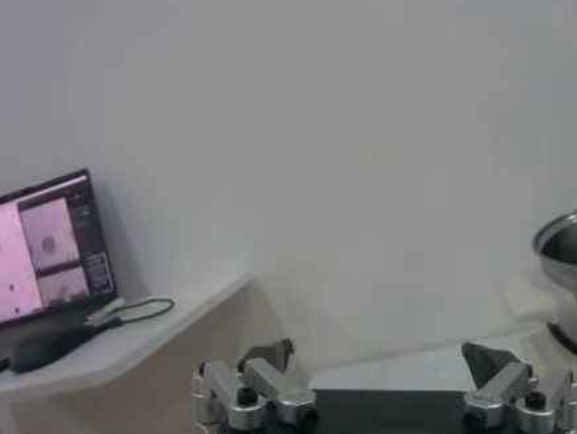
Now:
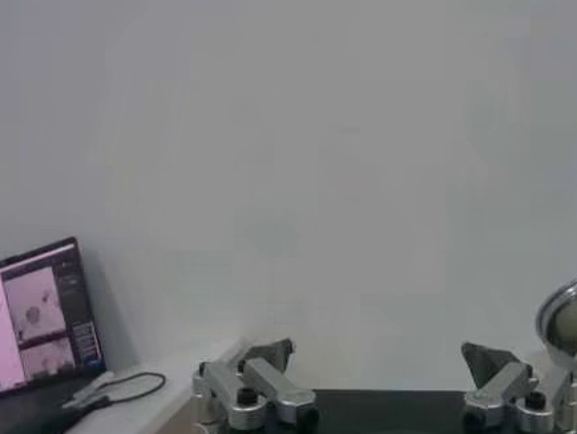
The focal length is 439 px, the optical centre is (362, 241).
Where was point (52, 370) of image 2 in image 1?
[67, 298]
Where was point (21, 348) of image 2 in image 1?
[38, 276]
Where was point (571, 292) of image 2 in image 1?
[572, 219]
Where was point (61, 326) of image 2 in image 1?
[75, 256]
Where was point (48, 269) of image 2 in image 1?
[62, 200]
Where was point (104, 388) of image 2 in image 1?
[116, 312]
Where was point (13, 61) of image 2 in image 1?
out of view
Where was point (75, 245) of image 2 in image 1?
[87, 177]
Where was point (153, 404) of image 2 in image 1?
[162, 322]
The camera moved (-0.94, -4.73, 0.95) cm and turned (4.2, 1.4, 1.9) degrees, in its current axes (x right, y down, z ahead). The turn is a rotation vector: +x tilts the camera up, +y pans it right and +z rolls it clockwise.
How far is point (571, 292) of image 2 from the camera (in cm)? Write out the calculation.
Match in image 1: (572, 219)
Lens distortion: small
Without the rotation = (572, 219) rotated by (-4.2, -1.4, -1.9) degrees = (558, 245)
Parallax in y = 245 − 292 = -47 px
Pixels from centre = 245 − 241 = 4 px
Depth = (focal length × move down − pixels from centre × move ahead) / parallax = (439 × (-4.73) − 4 × 0.95) / (-47) = (-2076.47 − 3.8) / (-47) = -2080.27 / (-47) = 44.3 cm
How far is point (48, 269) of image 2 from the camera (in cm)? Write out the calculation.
Match in image 1: (62, 200)
Lens distortion: small
Without the rotation = (62, 200) rotated by (-4.2, -1.4, -1.9) degrees = (46, 242)
Parallax in y = 242 − 269 = -27 px
Pixels from centre = 242 − 241 = 1 px
Depth = (focal length × move down − pixels from centre × move ahead) / parallax = (439 × (-4.73) − 1 × 0.95) / (-27) = (-2076.47 − 0.95) / (-27) = -2077.42 / (-27) = 76.9 cm
